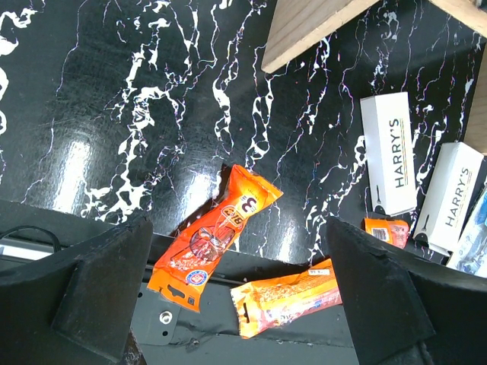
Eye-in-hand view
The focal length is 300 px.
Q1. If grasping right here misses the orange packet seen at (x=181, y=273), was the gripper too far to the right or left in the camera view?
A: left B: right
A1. B

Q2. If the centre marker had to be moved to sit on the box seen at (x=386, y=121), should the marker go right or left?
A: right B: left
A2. A

